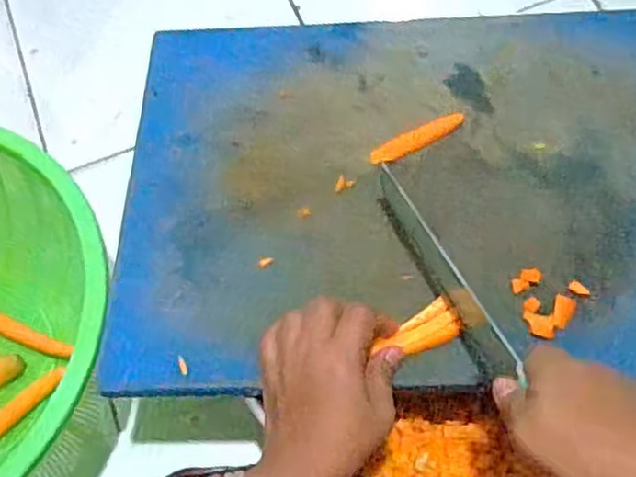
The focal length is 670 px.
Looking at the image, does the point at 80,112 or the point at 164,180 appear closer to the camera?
the point at 164,180

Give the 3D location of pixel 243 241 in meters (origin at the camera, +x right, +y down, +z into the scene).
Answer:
(-0.055, 0.003, 0.500)

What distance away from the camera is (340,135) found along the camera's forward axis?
1.763 feet

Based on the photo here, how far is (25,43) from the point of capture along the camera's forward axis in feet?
2.58

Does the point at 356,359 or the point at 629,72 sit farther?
the point at 629,72

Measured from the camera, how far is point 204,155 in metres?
0.54

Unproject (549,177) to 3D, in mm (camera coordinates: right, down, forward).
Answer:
(174, -45, 504)

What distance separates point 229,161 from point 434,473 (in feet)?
0.92

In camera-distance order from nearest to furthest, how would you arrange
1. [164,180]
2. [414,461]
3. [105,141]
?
[414,461]
[164,180]
[105,141]

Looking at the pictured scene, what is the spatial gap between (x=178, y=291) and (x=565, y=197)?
292 mm

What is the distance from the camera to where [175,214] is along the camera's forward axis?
1.696 feet

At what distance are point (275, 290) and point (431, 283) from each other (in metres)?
0.11

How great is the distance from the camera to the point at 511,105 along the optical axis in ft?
1.77

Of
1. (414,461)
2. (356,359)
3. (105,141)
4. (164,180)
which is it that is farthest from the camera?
(105,141)

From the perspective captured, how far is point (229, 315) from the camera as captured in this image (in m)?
0.48

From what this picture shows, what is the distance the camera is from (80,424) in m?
0.59

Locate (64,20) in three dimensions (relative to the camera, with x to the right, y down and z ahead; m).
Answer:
(-0.286, -0.245, 0.793)

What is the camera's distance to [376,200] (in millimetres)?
512

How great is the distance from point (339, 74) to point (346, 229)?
5.61 inches

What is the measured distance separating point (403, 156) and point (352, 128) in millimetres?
48

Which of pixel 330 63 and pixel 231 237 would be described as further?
pixel 330 63

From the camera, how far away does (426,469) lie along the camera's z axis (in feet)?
1.48

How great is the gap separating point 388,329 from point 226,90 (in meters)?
0.25
